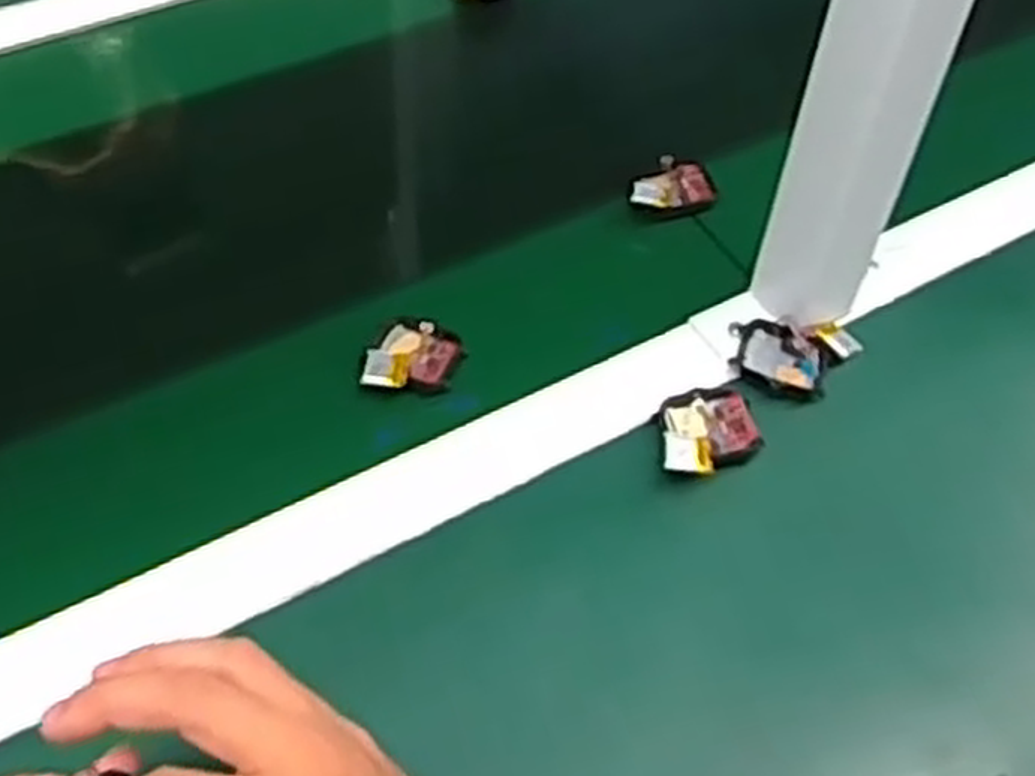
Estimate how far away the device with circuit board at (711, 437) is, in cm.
56.2
